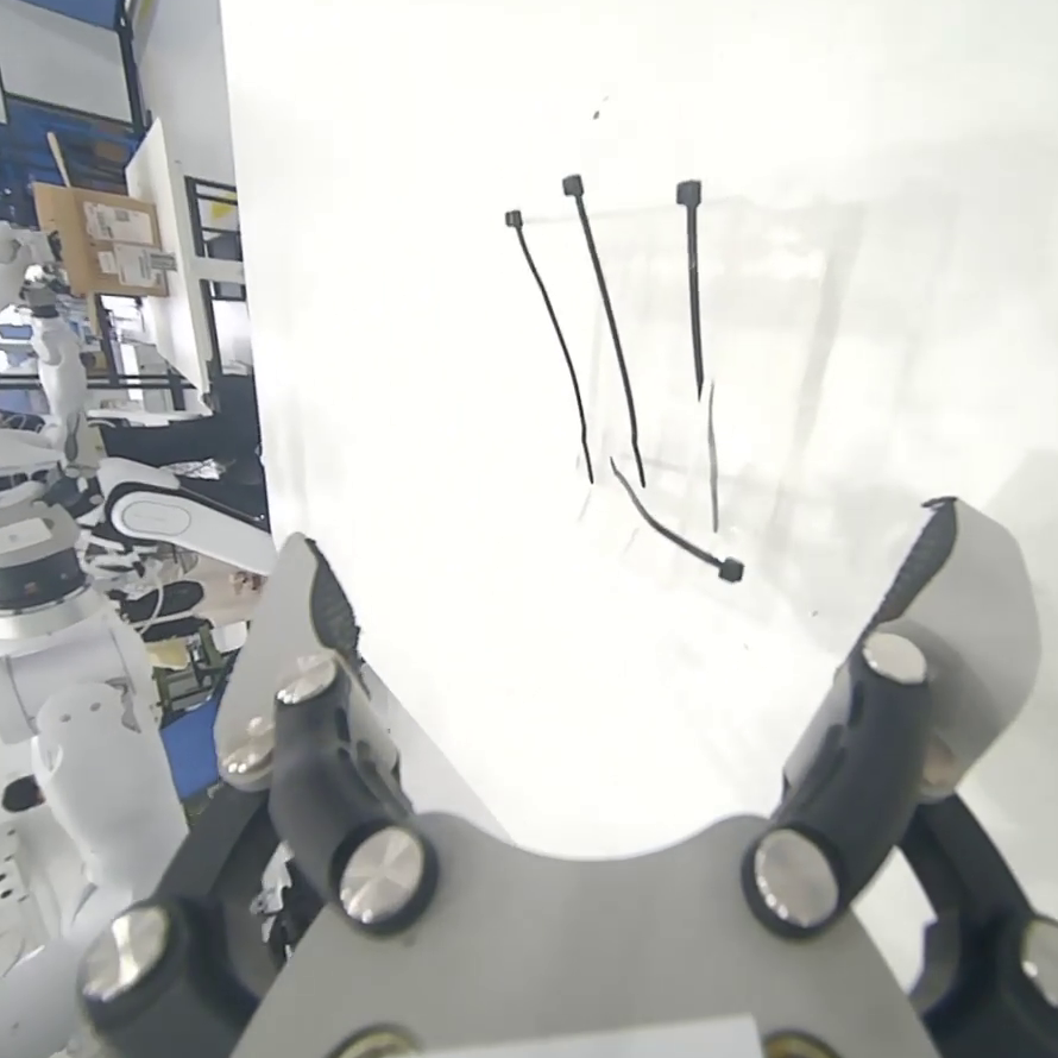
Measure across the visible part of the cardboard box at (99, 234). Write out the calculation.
True span ≈ 24.5 cm
Edge pixels: (99, 191), (99, 293)
Span in pixels = 293 - 191 = 102 px
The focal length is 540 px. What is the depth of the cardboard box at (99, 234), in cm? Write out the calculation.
Distance = focal length × true span / span in pixels = 540 × 24.5 / 102 = 129.7 cm
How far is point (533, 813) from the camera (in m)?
0.29
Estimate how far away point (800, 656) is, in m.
0.17
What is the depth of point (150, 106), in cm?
366.9
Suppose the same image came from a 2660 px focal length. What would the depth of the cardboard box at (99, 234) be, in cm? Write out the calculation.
Distance = focal length × true span / span in pixels = 2660 × 24.5 / 102 = 638.9 cm
